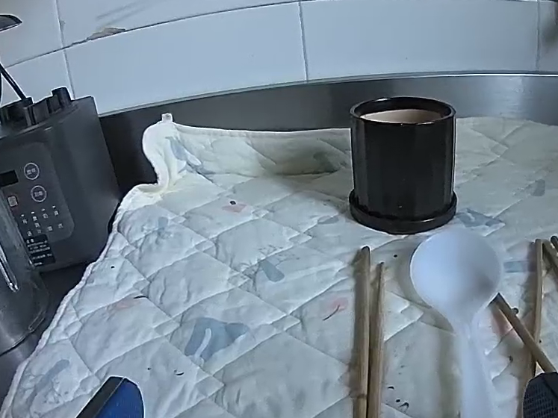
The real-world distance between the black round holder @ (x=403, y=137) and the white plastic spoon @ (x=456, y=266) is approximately 12.4 cm.
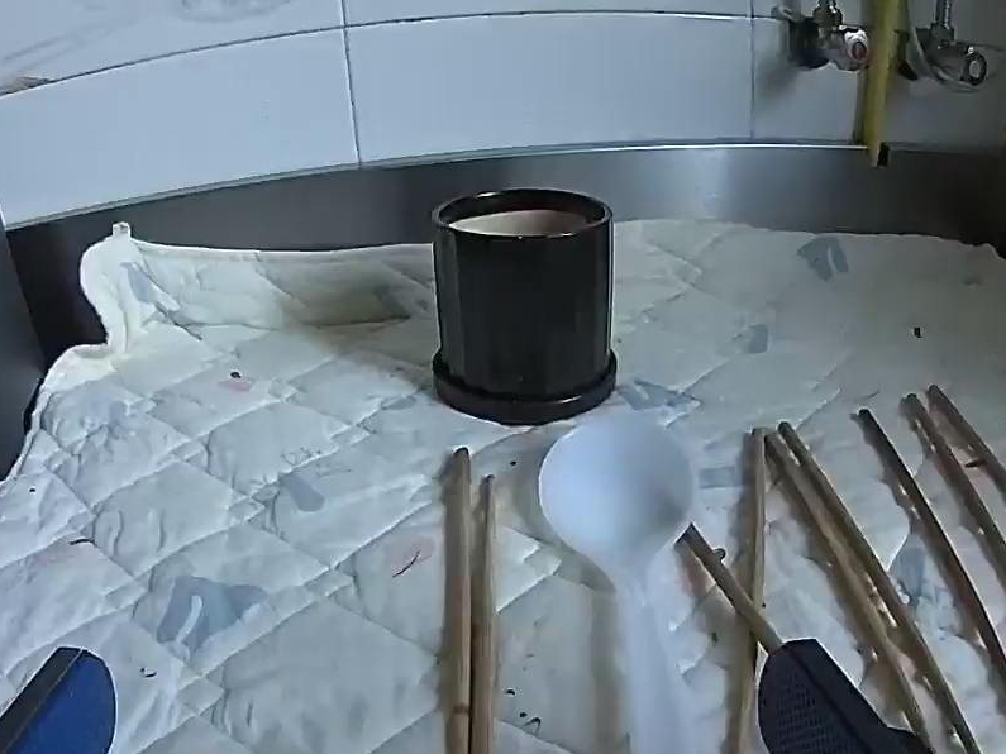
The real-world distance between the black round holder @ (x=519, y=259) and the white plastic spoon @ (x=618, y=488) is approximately 13.0 cm.
